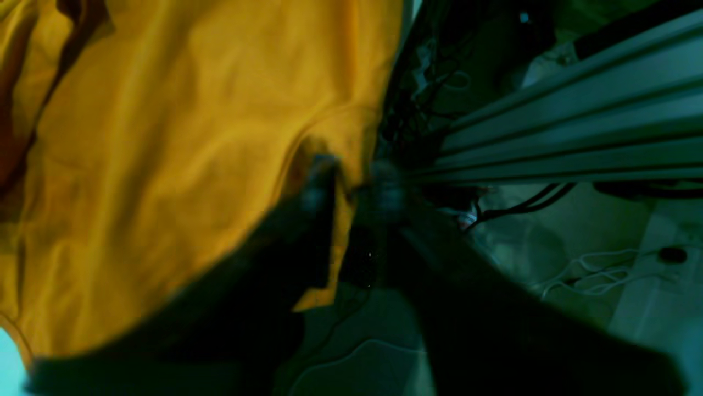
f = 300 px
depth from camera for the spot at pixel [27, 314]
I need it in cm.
15.6

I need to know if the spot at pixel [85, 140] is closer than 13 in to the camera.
yes

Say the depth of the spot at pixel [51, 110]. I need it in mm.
157

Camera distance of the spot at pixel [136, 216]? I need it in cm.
15.6

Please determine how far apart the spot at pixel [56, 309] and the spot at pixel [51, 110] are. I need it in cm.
10.5

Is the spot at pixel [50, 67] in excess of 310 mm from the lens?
no

